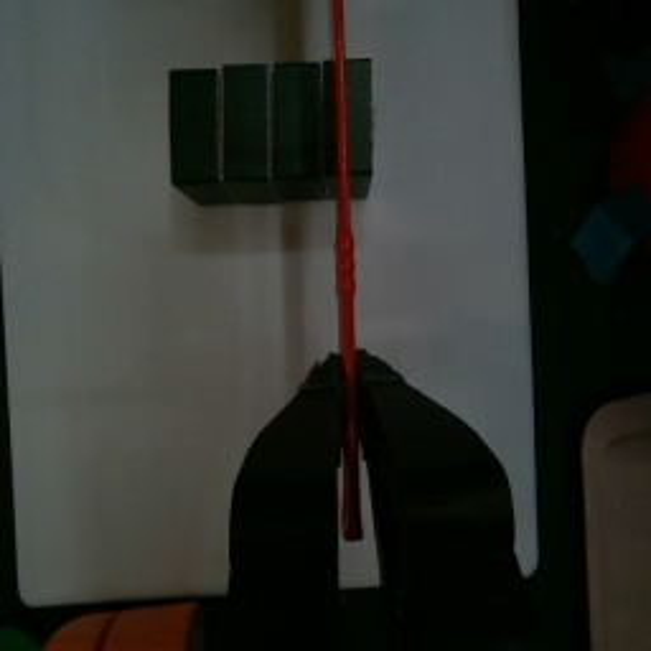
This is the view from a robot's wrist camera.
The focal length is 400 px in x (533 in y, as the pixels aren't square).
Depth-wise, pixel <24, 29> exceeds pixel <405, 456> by 13 centimeters.
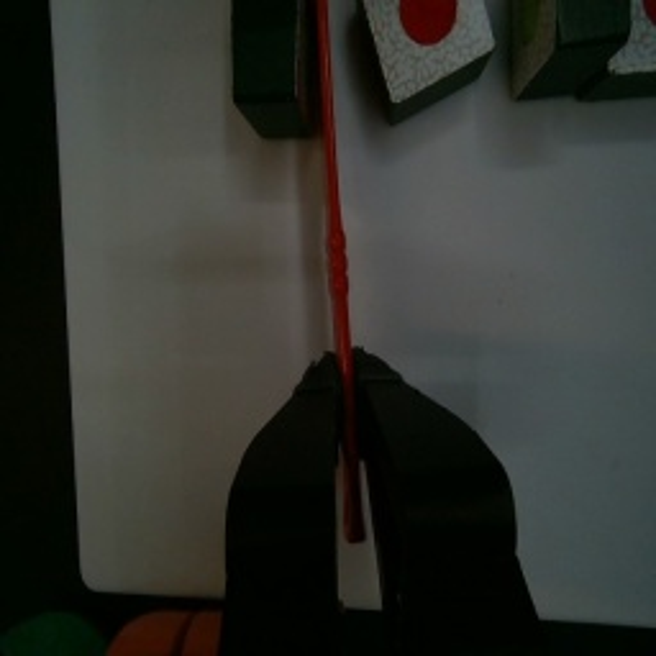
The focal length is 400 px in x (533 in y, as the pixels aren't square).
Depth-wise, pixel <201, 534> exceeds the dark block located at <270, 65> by 5 centimeters.
